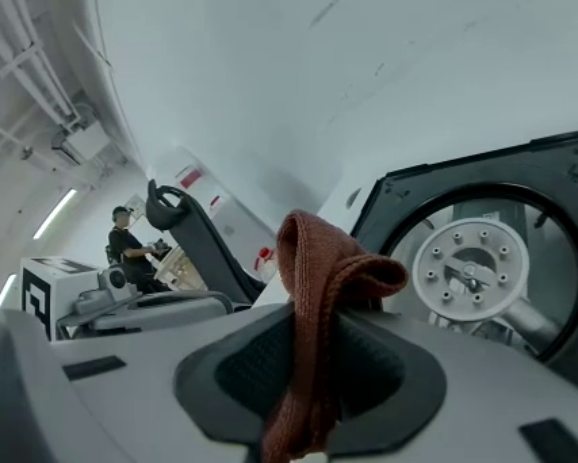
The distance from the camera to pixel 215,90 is 0.54 meters.
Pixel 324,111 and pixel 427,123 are 0.22 meters apart.
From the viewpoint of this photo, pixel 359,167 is 0.46 meters away.
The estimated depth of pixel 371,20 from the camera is 0.19 meters.
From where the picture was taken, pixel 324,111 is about 0.39 meters away.
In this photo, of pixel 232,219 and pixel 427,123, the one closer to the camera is pixel 427,123.
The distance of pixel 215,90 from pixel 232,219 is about 0.82 meters.
